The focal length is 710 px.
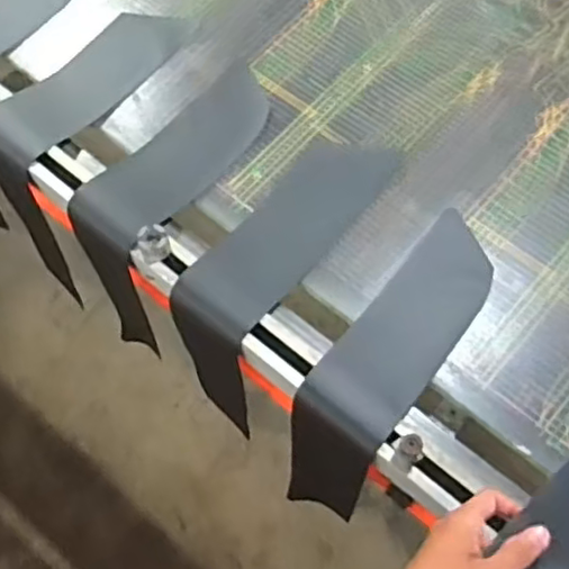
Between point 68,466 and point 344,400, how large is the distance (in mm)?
993

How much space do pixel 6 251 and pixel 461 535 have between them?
1.40 m

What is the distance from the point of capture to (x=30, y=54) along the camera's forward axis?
1.06 meters

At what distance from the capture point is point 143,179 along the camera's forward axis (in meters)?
0.97

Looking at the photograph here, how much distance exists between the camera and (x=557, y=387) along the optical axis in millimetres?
866

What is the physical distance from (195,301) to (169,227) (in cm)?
11.3

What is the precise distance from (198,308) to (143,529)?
0.85m

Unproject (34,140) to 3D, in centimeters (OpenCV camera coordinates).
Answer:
(-34.3, -19.5, 98.5)

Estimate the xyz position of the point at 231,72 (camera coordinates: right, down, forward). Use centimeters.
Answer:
(-7.7, -29.6, 104.5)

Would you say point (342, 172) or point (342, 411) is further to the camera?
point (342, 172)

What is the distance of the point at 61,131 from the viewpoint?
1003mm

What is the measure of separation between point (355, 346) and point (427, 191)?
0.807ft

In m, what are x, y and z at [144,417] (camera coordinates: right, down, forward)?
(-0.320, 0.305, 1.586)

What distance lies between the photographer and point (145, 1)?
110.0cm

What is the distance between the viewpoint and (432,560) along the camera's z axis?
21.00 inches

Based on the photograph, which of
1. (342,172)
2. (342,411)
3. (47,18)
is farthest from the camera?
(47,18)

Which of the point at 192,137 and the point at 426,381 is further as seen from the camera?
the point at 192,137

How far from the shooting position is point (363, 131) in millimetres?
1009

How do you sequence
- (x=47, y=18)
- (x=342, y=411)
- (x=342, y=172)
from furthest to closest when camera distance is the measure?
(x=47, y=18) > (x=342, y=172) > (x=342, y=411)

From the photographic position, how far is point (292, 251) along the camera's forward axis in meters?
0.93

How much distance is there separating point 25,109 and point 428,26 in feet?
1.94

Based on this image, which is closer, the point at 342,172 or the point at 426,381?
the point at 426,381

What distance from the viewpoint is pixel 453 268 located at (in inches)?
36.22
